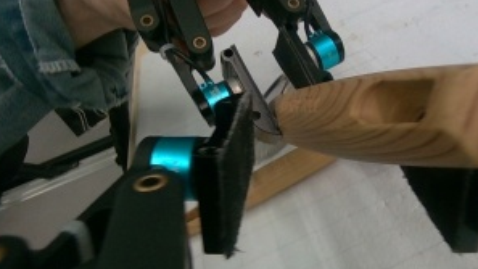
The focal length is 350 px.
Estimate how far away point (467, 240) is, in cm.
7.2
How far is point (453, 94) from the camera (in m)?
0.065
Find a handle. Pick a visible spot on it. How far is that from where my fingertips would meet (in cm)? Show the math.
Where the fingertips would meet: pixel (319, 125), depth: about 11.2 cm
Handle: pixel (453, 123), depth: about 6.4 cm
Forward = object depth - fingertip depth = 6.4 - 11.2 = -4.8 cm
Right of the fingertips: about 2.1 cm
Down from the fingertips: about -0.3 cm
Total distance = sqrt(forward^2 + right^2 + down^2) = sqrt((-4.8)^2 + 2.1^2 + (-0.3)^2) = 5.2 cm
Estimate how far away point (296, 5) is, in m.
0.150
